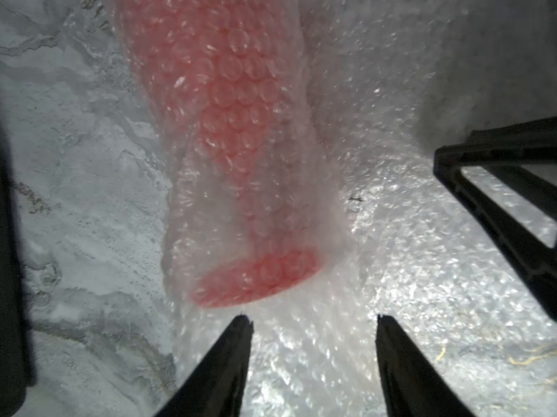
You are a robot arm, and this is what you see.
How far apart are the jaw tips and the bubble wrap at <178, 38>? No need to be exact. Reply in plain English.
From the fingertips, the distance to the bubble wrap at <178, 38> comes to 13 cm.

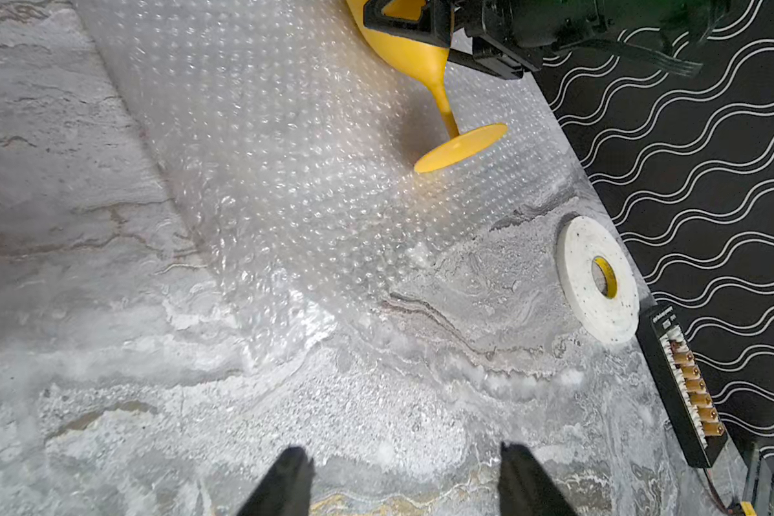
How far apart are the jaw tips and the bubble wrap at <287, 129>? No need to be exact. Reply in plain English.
From the fingertips, the distance to the bubble wrap at <287, 129> comes to 24 cm.

